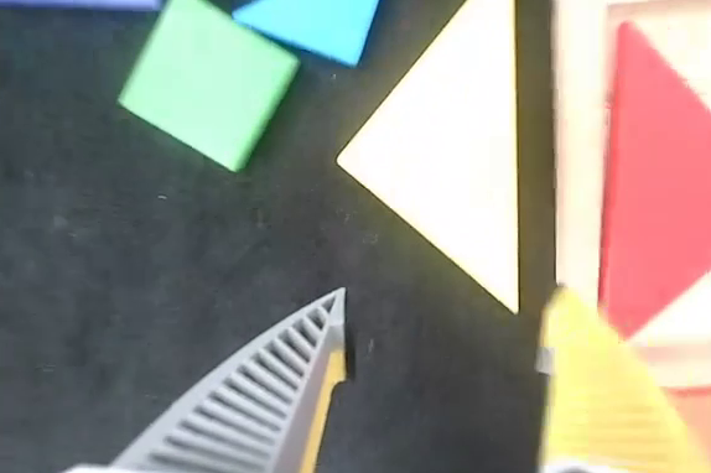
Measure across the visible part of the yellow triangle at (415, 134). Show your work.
True span ≈ 4.4 cm
Edge pixels: (354, 135), (515, 133)
Span in the image = √((515 - 354)² + (135 - 133)²) = 161 px
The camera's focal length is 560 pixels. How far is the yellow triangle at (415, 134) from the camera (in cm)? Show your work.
Distance from the camera = focal length × true span / span in the image = 560 × 4.4 / 161 = 15.3 cm
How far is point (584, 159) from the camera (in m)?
0.153
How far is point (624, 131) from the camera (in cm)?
15.1
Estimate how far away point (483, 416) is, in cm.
18.0
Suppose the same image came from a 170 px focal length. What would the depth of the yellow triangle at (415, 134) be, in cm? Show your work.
Distance from the camera = focal length × true span / span in the image = 170 × 4.4 / 161 = 4.6 cm
